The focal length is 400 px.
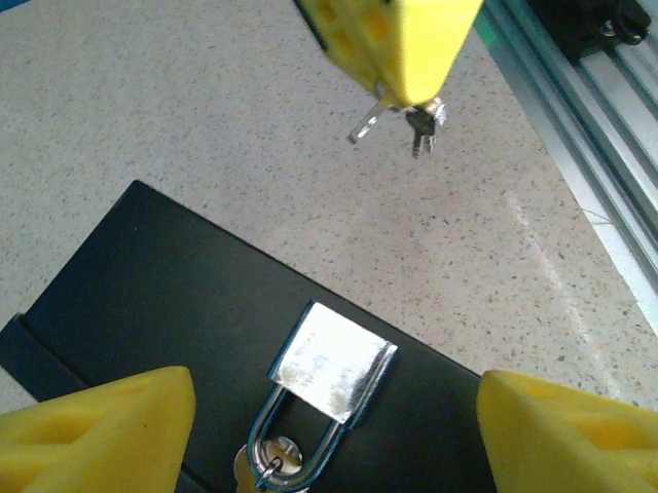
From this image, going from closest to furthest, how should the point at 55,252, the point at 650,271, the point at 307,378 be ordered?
the point at 307,378
the point at 650,271
the point at 55,252

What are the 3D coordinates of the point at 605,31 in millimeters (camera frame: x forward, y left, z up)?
(335, -234, 182)

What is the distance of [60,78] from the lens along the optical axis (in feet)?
1.51

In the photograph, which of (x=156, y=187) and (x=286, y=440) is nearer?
(x=286, y=440)

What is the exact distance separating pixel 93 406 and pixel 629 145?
0.38 metres

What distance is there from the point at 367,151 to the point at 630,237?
214 mm

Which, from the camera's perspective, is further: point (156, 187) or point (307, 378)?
point (156, 187)

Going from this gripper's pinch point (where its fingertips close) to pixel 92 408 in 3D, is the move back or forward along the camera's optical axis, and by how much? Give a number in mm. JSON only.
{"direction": "back", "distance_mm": 22}

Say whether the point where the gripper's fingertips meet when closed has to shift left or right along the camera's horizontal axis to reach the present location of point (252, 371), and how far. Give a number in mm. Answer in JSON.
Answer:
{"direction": "left", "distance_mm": 26}

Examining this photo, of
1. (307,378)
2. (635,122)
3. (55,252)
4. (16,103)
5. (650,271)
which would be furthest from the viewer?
(16,103)

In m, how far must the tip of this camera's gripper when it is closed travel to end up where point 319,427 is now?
0.03

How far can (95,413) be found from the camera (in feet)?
0.23

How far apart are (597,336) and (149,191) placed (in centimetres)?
29.1

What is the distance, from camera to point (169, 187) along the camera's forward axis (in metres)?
0.38

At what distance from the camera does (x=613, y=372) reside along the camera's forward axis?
0.26 m

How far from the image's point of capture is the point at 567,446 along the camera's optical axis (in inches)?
2.37

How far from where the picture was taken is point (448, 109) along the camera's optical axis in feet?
1.15

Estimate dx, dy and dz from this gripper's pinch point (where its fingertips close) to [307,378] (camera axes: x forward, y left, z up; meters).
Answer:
(0.020, 0.007, -0.003)

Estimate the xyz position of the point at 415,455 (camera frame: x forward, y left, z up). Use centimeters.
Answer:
(11.8, -2.6, -6.2)

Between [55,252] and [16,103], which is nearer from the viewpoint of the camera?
[55,252]

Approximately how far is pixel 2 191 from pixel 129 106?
6.28 inches

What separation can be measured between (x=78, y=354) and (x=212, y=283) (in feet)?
0.18

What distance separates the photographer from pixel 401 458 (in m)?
0.12

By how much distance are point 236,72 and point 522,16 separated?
11.10 inches

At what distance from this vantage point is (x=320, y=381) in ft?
0.37

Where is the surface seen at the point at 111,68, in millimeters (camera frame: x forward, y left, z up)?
(450, 247, 202)

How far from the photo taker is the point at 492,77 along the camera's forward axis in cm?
35.4
